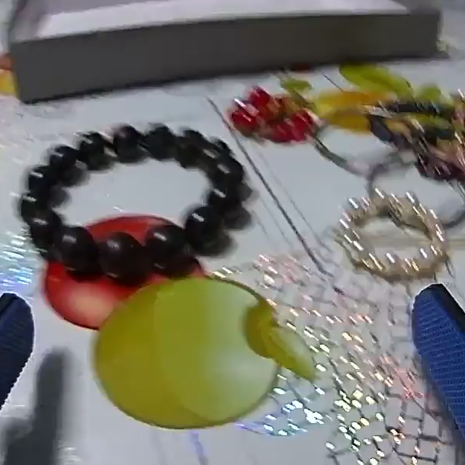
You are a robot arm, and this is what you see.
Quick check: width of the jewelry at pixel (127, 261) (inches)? 3
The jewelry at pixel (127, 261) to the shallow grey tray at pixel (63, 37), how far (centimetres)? 14
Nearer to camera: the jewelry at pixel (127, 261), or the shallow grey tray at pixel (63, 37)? jewelry
